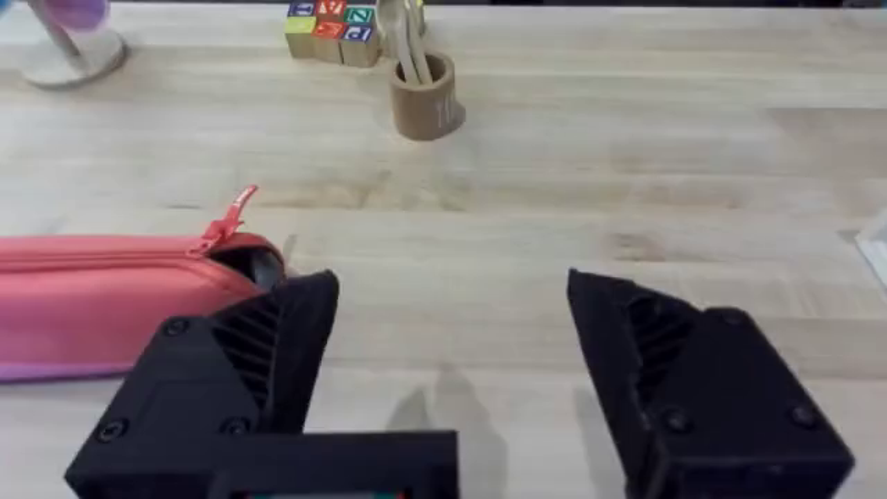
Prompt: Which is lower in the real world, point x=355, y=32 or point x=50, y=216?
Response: Point x=50, y=216.

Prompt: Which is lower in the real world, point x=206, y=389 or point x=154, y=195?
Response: Point x=154, y=195.

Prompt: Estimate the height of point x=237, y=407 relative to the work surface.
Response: Around 238 mm.

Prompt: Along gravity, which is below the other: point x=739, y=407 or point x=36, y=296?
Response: Point x=36, y=296.

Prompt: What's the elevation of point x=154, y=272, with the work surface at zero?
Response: Around 79 mm.

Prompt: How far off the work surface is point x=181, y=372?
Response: Around 234 mm.

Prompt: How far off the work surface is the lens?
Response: Around 328 mm.

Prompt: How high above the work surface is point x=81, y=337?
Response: Around 50 mm.

